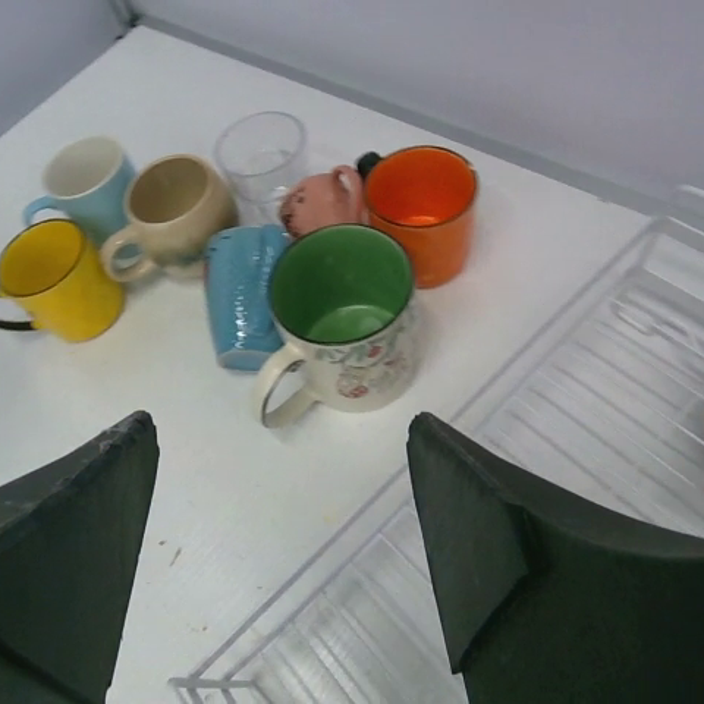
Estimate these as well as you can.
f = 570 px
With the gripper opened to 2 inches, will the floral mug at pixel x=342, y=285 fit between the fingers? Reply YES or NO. NO
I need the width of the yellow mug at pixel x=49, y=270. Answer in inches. Around 4.4 inches, I'd say.
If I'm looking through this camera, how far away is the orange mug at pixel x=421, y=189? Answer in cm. Roughly 49.0 centimetres.
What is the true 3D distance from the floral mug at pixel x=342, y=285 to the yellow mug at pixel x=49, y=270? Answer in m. Best guess: 0.281 metres.
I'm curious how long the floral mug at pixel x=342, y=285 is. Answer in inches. Around 5.4 inches long.
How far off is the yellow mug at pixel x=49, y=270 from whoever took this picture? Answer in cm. Estimated at 53.8 centimetres.
